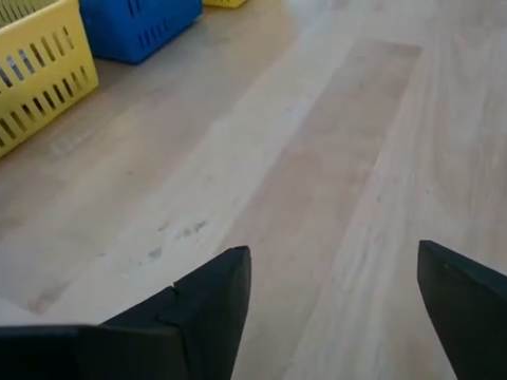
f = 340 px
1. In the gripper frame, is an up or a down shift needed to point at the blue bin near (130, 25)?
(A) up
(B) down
(A) up
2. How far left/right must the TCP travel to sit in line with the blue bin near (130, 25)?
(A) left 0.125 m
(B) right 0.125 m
(A) left 0.125 m
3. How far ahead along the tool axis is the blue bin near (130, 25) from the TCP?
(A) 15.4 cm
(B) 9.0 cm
(A) 15.4 cm
